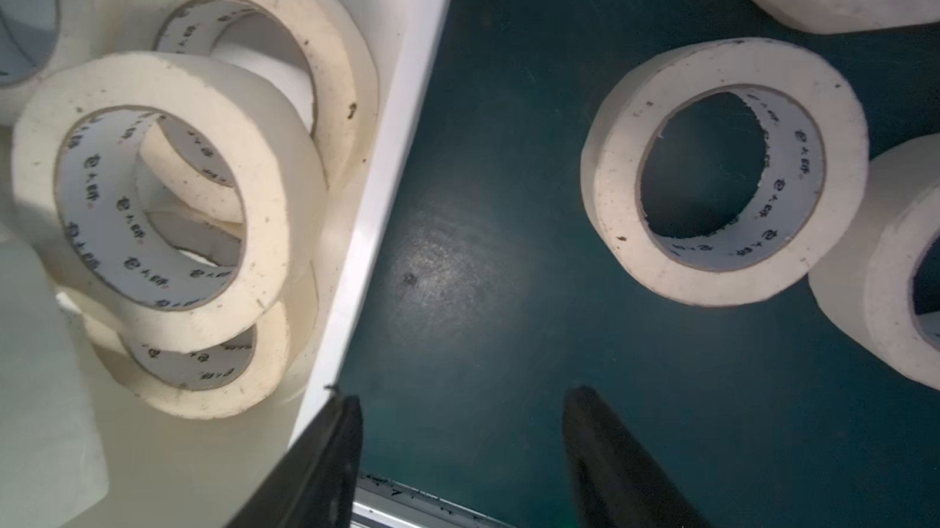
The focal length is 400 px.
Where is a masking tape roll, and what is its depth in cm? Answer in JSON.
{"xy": [181, 304], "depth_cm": 17.2}
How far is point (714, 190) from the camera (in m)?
0.216
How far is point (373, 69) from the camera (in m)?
0.197
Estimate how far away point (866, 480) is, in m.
0.247
